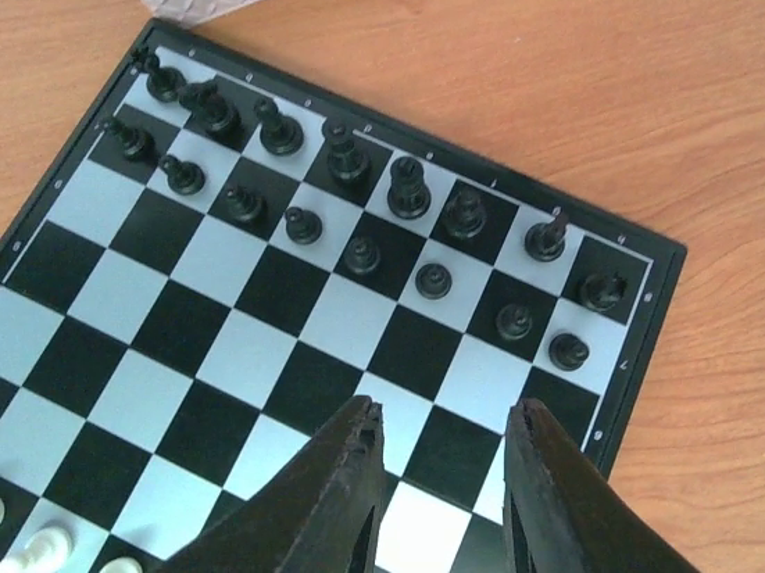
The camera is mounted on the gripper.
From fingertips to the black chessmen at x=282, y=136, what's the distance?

Approximately 184 mm

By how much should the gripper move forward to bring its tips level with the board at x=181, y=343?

Approximately 110 mm

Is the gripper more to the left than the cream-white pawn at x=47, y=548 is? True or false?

False

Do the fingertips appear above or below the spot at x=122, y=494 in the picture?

Above

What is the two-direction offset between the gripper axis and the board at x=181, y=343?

114 mm left / 72 mm down

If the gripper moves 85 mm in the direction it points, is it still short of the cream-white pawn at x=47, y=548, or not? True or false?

False

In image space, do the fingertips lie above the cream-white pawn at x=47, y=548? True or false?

True

